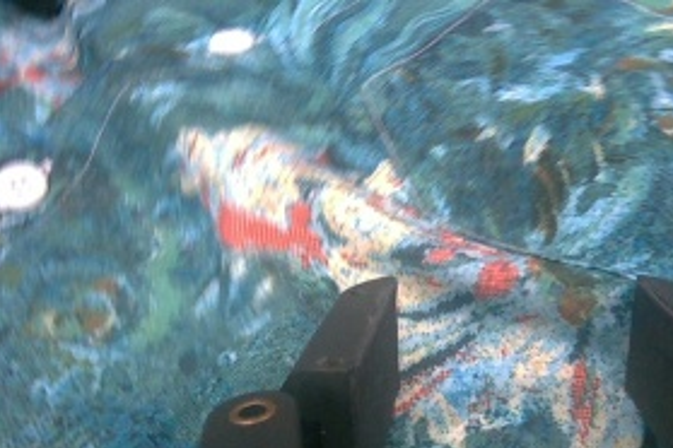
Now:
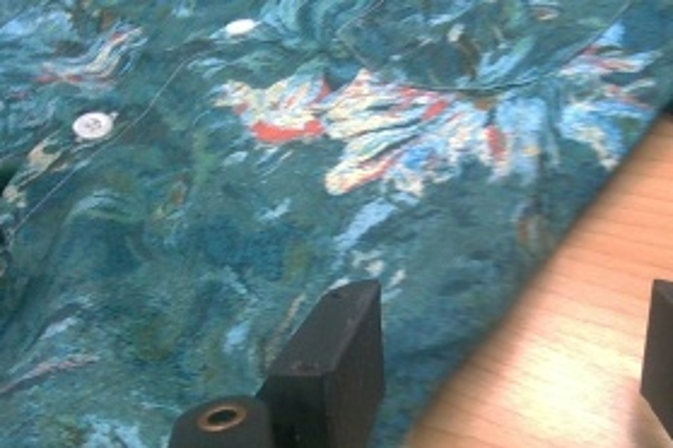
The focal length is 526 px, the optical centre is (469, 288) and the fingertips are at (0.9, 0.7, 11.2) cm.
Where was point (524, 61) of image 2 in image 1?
[631, 223]
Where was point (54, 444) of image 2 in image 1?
out of view
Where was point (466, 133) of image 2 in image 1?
[542, 364]
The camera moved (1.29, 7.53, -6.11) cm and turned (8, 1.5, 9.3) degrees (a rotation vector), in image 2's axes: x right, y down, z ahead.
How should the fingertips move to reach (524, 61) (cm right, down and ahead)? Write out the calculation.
In image 1: (631, 223)
Lens distortion: small
Without the rotation = (631, 223) rotated by (-8, -1.5, -9.3) degrees = (608, 273)
Shift in y = 273 − 61 = 212 px
Pixels from centre = 273 − 288 = -15 px
Depth = (focal length × move down − pixels from centre × move ahead) / shift = (526 × 7.53 − (-15) × (-6.11)) / 212 = (3960.78 − 91.65) / 212 = 3869.13 / 212 = 18.3 cm
Right of the camera = (x − centre x) × depth / focal length = (524 − 469) × 18.3 / 526 = 1.9 cm
Down from the camera = (y − centre y) × depth / focal length = (61 − 288) × 18.3 / 526 = -7.9 cm
Offset = (right, down, depth) − fingertips = (1.9, -7.9, 18.3) − (0.9, 0.7, 11.2) = (1.0, -8.6, 7.1) cm
Between the fingers? no
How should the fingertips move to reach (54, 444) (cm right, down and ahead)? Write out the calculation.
In image 1: out of view, so can't triangulate
Depth by eye ≈ 13.1 cm
Right of the camera = (x − centre x) × depth / focal length = (54 − 469) × 13.1 / 526 = -10.3 cm
Down from the camera = (y − centre y) × depth / focal length = (444 − 288) × 13.1 / 526 = 3.9 cm
Offset = (right, down, depth) − fingertips = (-10.3, 3.9, 13.1) − (0.9, 0.7, 11.2) = (-11.2, 3.2, 1.9) cm
Between the fingers? no
